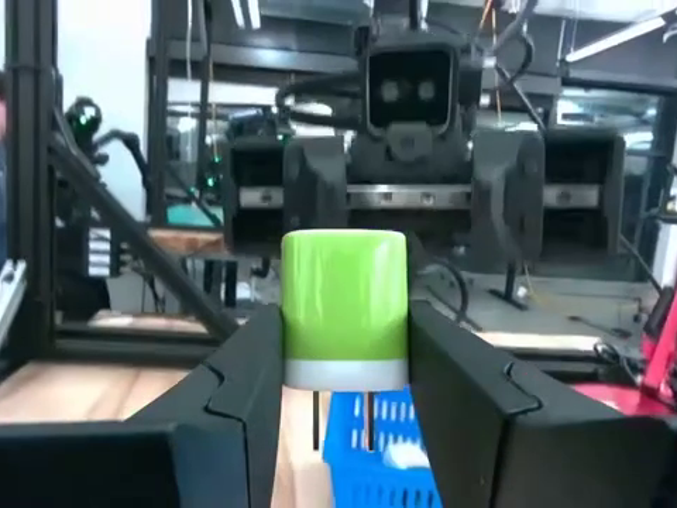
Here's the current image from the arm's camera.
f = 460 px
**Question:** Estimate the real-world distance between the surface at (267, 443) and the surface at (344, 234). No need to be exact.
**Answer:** around 5 cm

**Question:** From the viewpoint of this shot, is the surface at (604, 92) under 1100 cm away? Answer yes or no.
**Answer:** yes

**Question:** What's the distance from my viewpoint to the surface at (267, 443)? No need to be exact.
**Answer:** around 8 cm

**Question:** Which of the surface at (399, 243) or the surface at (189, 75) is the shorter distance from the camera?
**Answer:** the surface at (399, 243)

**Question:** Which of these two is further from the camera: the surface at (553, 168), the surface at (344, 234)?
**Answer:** the surface at (553, 168)

